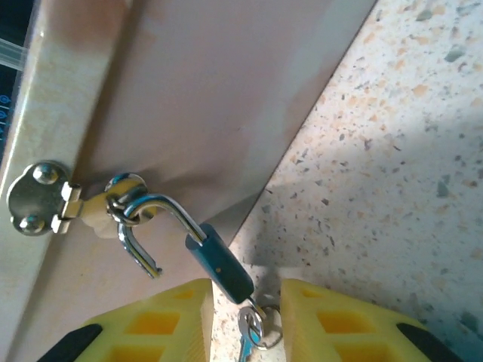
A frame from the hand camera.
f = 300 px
- In a left-right mirrored copy of this photo, which side shows the small silver hasp plate seen at <36, 197>, left or right?
= right
- If you counted objects on each side of the photo's vertical midline, which side's count, left or right, would include the small silver hasp plate seen at <36, 197>?
= left
